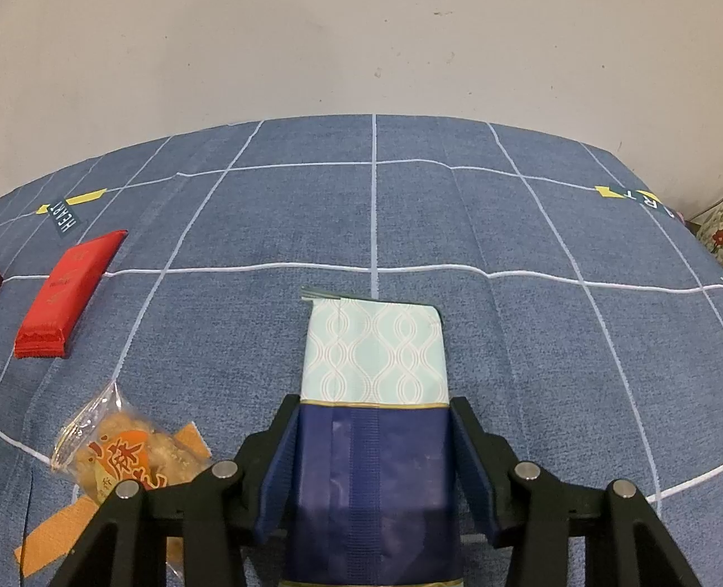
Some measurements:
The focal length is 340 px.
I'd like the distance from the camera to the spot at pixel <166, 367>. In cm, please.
13.8 cm, roughly.
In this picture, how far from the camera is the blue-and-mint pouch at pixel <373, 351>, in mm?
Its depth is about 122 mm.
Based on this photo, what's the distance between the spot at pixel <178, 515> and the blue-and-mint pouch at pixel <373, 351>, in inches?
I get 3.3 in.
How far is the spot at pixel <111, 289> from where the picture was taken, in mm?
That's 174 mm.
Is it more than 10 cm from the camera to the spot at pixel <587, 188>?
Yes.
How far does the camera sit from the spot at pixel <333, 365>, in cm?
Maybe 11.8 cm.
